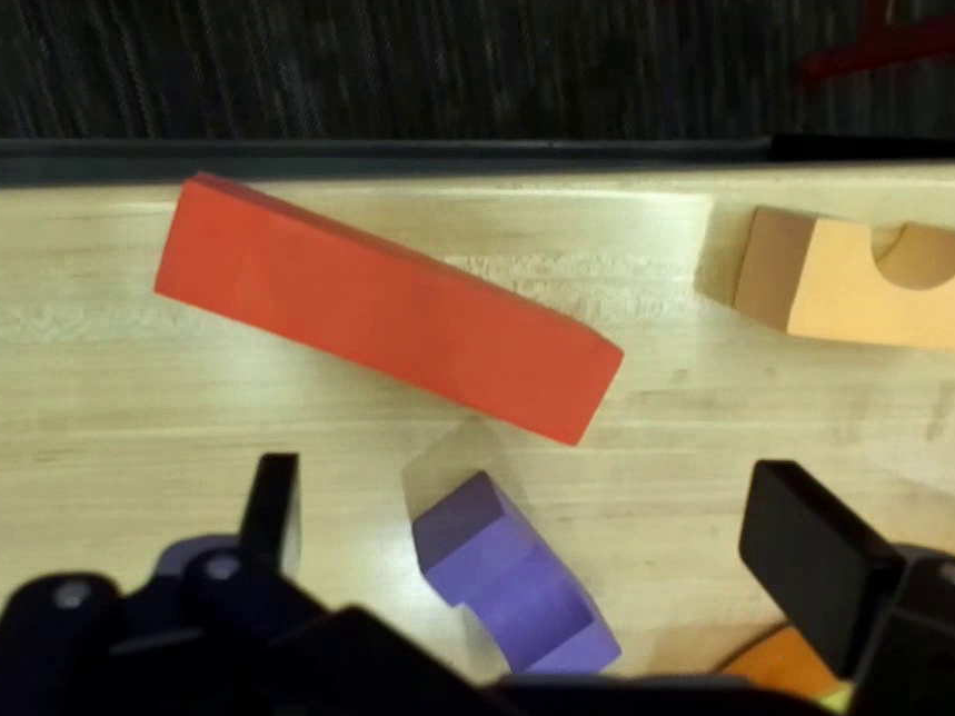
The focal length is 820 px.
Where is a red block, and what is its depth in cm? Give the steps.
Location: (269, 266)
Endpoints: (170, 228), (606, 389)
Apparent span = √((606 − 170)² + (389 − 228)²) = 465 px
Actual span ≈ 14.8 cm
Distance from the camera = focal length × actual span / apparent span = 820 × 14.8 / 465 = 26.1 cm
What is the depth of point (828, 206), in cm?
29.1
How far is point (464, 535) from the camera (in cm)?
29.2
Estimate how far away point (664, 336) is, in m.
0.304
